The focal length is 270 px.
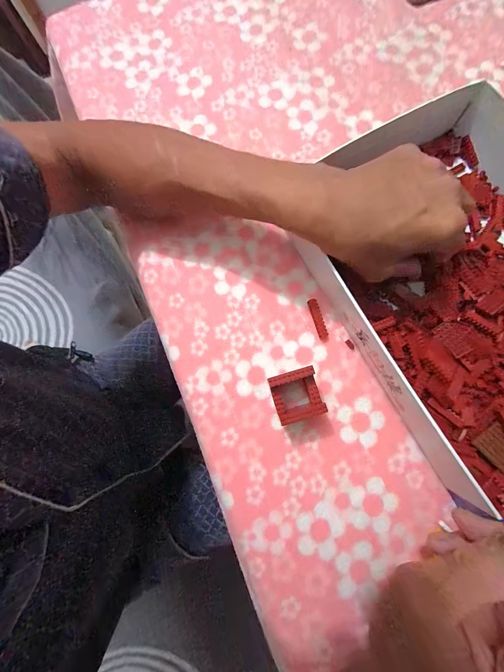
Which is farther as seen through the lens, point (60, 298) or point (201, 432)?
point (60, 298)

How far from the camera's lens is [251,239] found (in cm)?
29.2

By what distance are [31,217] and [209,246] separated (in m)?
0.149

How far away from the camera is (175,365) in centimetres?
27.1

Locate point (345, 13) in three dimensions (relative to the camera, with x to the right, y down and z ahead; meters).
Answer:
(0.122, -0.424, 0.356)

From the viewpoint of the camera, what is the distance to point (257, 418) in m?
0.258

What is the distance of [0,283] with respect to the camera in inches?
20.99

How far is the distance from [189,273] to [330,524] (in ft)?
0.902

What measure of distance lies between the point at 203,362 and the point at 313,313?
0.121 meters

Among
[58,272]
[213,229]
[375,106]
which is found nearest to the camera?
[213,229]

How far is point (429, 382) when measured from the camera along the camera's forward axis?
24.2 cm

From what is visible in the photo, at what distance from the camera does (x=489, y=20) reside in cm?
34.9

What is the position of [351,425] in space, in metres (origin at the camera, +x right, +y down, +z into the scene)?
(0.094, 0.085, 0.257)

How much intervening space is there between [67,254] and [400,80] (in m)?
0.619

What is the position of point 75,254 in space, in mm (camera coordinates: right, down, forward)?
(-365, -167, 559)

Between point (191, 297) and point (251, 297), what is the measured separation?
0.205 feet

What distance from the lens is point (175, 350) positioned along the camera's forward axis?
27.3cm

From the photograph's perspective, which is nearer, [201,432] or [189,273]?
[201,432]

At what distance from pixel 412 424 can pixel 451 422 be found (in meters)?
0.030

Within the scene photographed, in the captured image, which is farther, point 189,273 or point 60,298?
point 60,298

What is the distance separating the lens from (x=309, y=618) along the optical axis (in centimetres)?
22.8

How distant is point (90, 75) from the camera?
34.5cm

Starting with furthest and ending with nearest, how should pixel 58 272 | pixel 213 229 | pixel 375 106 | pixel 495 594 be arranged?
pixel 58 272 → pixel 375 106 → pixel 213 229 → pixel 495 594
